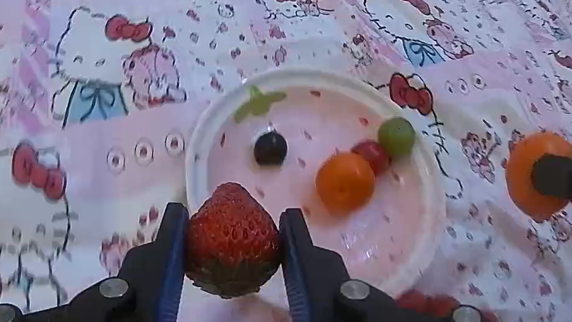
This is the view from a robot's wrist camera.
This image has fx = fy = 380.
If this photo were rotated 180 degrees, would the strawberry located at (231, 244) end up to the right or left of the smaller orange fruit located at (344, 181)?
right
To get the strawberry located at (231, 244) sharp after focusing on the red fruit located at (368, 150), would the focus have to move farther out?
no
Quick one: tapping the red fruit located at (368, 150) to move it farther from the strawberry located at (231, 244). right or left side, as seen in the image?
left
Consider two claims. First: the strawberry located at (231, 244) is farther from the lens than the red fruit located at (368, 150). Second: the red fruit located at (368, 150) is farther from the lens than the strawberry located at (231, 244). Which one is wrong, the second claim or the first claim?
the first claim
